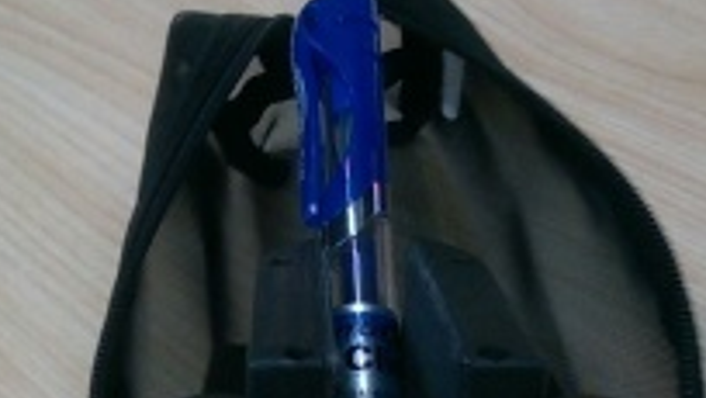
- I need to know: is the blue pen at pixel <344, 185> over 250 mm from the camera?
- no
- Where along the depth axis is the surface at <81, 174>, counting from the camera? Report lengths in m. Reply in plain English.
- Looking through the camera, the surface at <81, 174> is about 0.235 m away.
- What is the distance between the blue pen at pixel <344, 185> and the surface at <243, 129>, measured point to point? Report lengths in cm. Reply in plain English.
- The segment joining the blue pen at pixel <344, 185> and the surface at <243, 129> has a length of 8.4 cm.
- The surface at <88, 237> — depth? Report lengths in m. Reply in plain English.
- In camera coordinates, the surface at <88, 237> has a depth of 0.221 m.
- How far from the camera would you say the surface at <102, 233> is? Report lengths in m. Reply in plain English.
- The camera is separated from the surface at <102, 233> by 0.221 m.
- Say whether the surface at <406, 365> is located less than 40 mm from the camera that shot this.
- no
